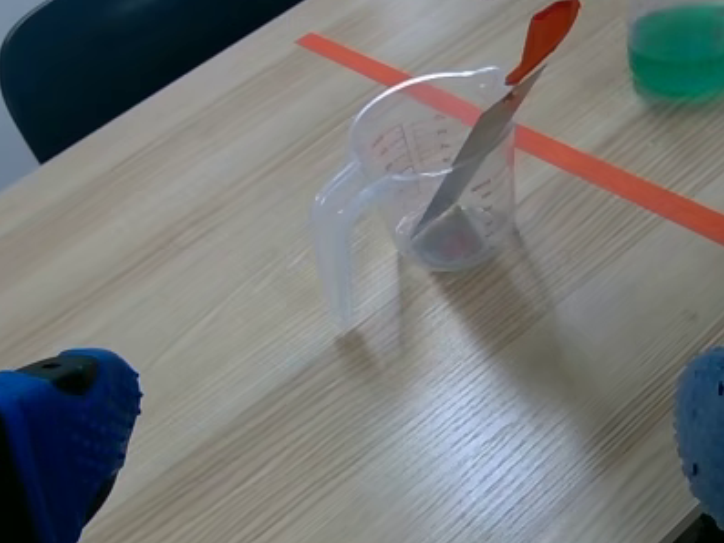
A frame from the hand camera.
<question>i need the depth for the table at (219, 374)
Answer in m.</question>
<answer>0.425 metres</answer>
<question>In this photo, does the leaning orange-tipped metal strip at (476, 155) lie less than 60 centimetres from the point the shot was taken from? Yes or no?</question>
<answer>Yes</answer>
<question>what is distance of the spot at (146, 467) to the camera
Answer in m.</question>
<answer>0.389 metres</answer>
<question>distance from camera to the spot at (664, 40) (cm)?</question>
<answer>47.0 centimetres</answer>
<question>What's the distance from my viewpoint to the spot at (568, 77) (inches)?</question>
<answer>21.3 inches</answer>
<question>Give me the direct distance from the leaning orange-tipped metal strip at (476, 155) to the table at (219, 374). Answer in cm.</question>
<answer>19.4 centimetres</answer>
